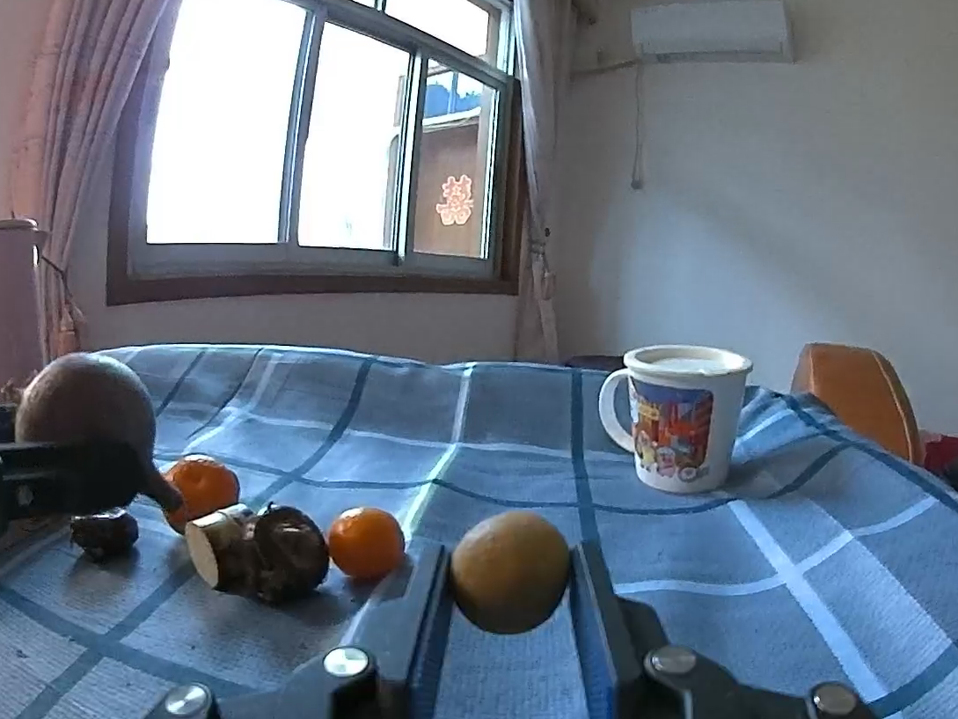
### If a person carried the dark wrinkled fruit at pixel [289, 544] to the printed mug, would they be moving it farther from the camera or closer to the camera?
farther

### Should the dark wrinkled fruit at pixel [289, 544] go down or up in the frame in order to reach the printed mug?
up

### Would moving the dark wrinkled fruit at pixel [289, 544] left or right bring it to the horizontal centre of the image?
right

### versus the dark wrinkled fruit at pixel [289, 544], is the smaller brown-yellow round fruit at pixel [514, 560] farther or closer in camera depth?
closer

